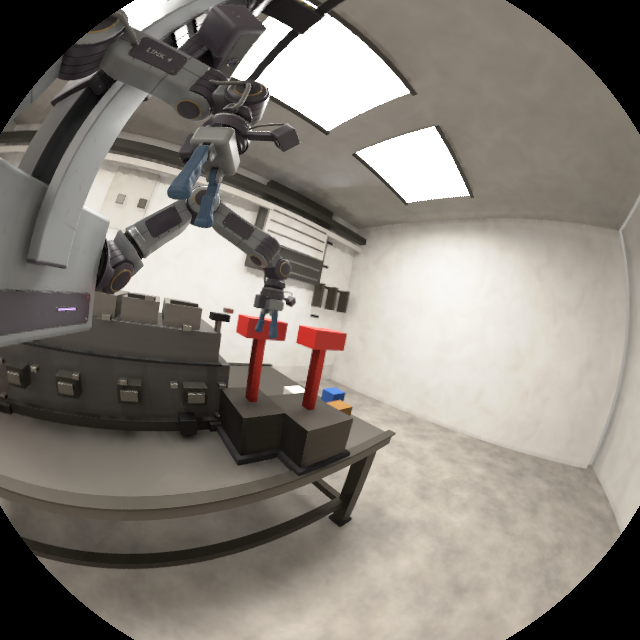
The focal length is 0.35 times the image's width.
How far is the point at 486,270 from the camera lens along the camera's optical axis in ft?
8.903

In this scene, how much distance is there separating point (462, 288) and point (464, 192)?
1485 mm

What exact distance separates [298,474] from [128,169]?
149.01 inches

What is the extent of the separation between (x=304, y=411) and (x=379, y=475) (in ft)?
5.086

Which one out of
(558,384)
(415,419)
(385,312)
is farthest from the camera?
(385,312)

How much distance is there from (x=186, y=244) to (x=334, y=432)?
303.8 centimetres

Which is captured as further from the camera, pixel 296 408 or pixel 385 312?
pixel 385 312

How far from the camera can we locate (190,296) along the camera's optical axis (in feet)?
9.097

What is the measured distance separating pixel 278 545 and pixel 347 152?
3.803 metres

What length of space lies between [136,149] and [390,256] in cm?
463.0

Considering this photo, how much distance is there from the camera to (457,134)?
140.4 cm

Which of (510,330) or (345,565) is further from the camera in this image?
(510,330)

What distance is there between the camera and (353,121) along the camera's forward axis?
1.688 metres

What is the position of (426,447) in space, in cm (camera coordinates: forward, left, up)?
(226.6, -134.1, -160.5)

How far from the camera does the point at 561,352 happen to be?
1.713 m

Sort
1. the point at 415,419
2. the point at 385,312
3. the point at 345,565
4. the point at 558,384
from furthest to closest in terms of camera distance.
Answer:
the point at 385,312
the point at 415,419
the point at 558,384
the point at 345,565

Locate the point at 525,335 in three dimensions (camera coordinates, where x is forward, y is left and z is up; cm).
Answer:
(218.5, -288.8, -21.8)

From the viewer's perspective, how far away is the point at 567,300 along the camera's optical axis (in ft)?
5.538

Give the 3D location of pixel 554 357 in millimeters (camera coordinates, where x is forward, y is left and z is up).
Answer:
(1792, -3197, -511)

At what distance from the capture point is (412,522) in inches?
42.19

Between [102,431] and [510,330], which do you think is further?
[510,330]

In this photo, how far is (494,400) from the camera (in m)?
2.396

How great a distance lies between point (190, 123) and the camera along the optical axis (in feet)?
5.542
